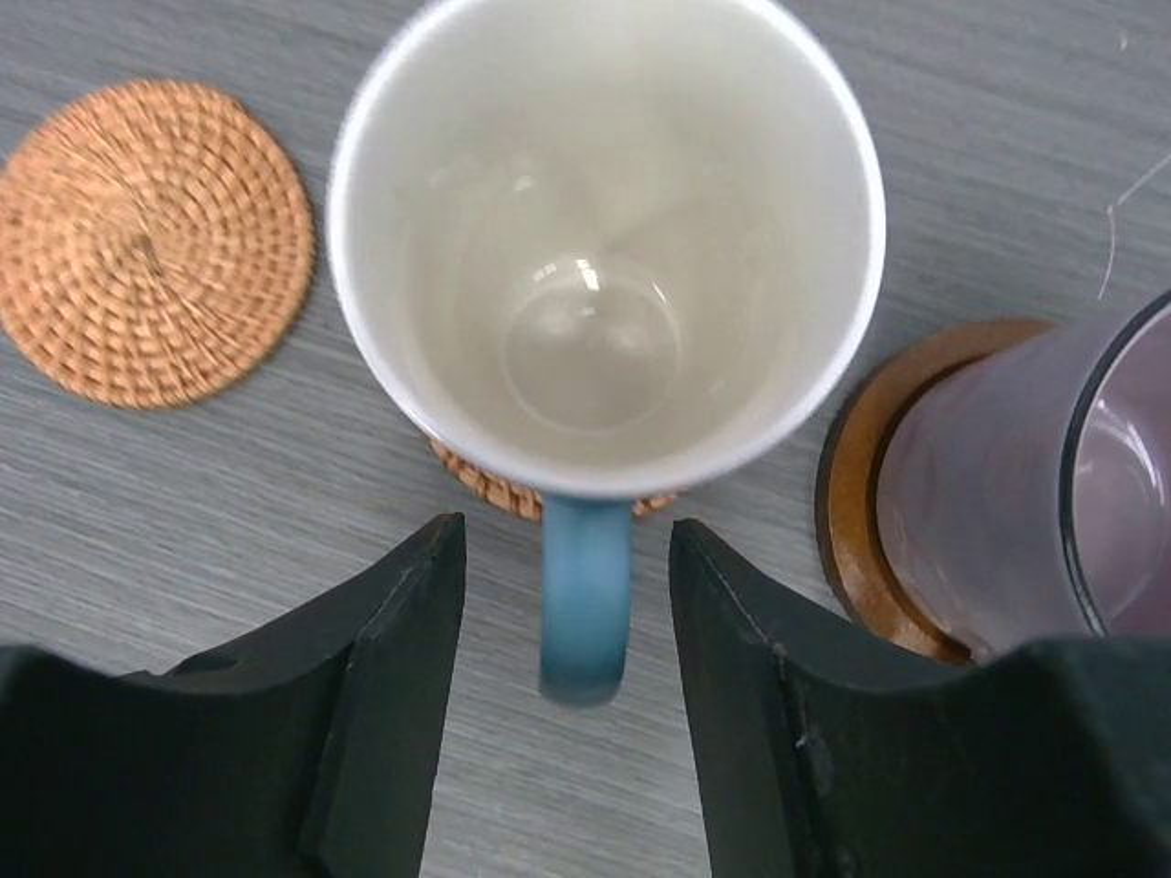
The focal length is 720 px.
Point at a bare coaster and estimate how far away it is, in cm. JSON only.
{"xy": [152, 238], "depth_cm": 21.0}
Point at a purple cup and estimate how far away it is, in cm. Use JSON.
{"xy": [1025, 492], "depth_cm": 12.7}
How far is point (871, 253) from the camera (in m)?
0.101
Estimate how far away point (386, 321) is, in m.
0.114
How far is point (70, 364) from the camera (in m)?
0.208
